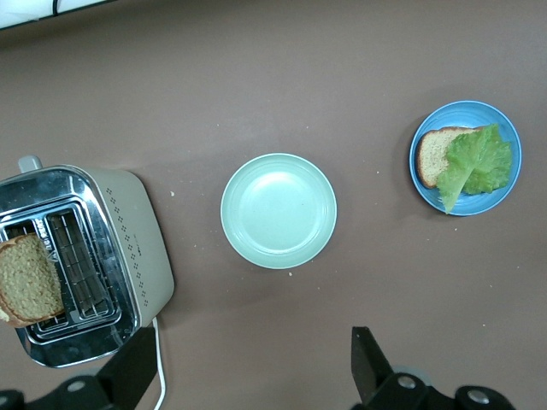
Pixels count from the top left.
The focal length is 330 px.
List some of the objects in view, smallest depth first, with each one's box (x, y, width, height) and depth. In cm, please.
- bread slice: [0, 234, 64, 93], 39.5 cm
- silver toaster: [0, 156, 174, 211], 40.6 cm
- green lettuce leaf: [437, 124, 75, 90], 54.6 cm
- bread slice: [416, 126, 64, 63], 56.9 cm
- blue plate: [409, 101, 112, 115], 58.0 cm
- mint green plate: [221, 153, 116, 116], 58.5 cm

